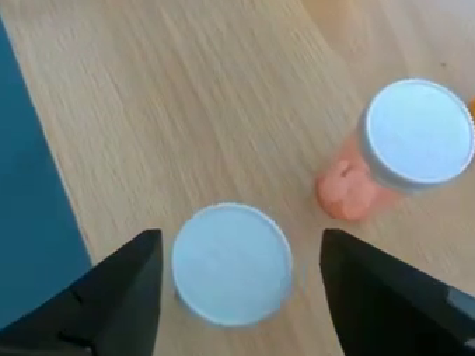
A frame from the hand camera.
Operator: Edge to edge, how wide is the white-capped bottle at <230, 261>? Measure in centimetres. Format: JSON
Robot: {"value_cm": 2.6}
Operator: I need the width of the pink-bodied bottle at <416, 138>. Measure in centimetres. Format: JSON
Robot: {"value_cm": 2.3}
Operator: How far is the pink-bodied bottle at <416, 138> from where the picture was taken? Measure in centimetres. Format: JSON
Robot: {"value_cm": 10.5}
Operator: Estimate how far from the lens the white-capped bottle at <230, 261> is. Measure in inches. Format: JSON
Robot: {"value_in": 3.8}
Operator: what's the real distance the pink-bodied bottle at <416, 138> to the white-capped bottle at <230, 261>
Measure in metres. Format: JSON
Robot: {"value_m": 0.052}
